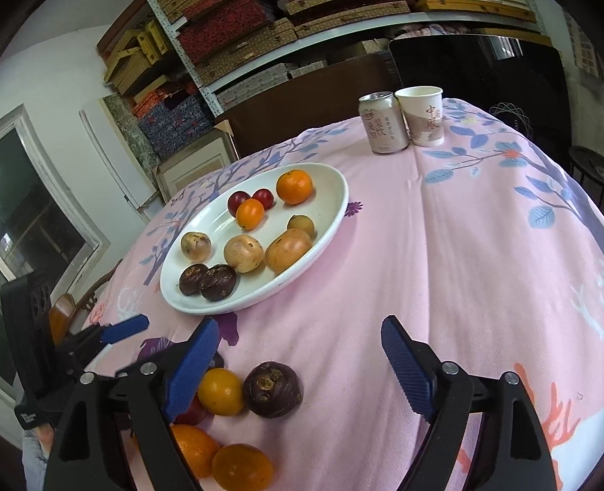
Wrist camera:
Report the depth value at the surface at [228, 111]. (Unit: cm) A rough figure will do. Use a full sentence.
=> The surface at [228, 111] has a depth from the camera of 107 cm.
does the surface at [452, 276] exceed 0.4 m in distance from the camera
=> No.
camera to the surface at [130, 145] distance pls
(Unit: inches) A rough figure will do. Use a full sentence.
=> The surface at [130, 145] appears at a camera distance of 47 in.
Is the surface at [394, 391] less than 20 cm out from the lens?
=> Yes.
